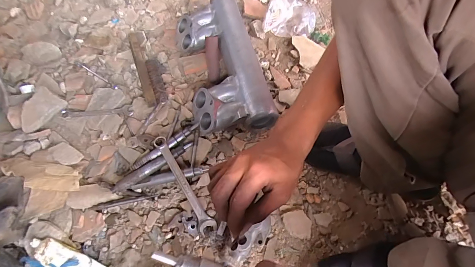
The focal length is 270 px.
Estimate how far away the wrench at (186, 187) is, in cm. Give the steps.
Opposite edges: (161, 136), (207, 227)
True size across the line of sight ≈ 19.1 cm
Size in pixels = √((207 - 161)² + (227 - 136)²) = 102 px
Distance = focal length × true size / size in pixels = 270 × 19.1 / 102 = 50.6 cm
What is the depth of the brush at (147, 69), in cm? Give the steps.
Opposite edges: (136, 32), (157, 104)
True size across the line of sight ≈ 17.8 cm
Size in pixels = √((157 - 136)² + (104 - 32)²) = 75 px
Distance = focal length × true size / size in pixels = 270 × 17.8 / 75 = 64.1 cm
